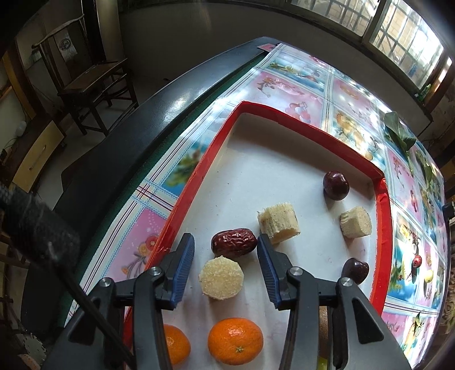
Which side of the image would the dark cherry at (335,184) move toward on its way to the red-rimmed white tray at (266,158), the left or the right?
Answer: Left.
Going by the photo, to move the dark cherry to where the wrinkled red date is, would you go right or left?
Answer: Left.
Based on the image, is the wrinkled red date more than 8.2 mm across?
Answer: Yep.
If the red-rimmed white tray at (266,158) stays put, does the wrinkled red date need a nudge closer to the camera or farther from the camera to meet it?
Answer: Farther.
is the red-rimmed white tray at (266,158) down or up from the wrinkled red date in the photo? one word answer
Answer: Up.
